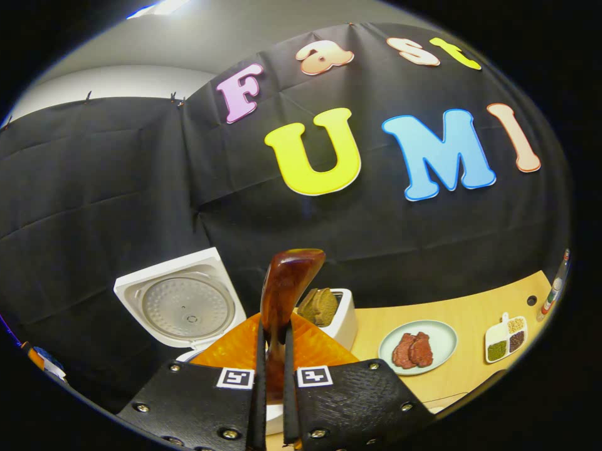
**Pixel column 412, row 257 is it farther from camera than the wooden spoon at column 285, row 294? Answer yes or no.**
Yes.

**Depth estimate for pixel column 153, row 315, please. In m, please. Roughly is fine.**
0.28 m.

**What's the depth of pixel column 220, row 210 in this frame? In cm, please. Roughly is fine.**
92 cm.

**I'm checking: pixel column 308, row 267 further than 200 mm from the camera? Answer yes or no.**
No.

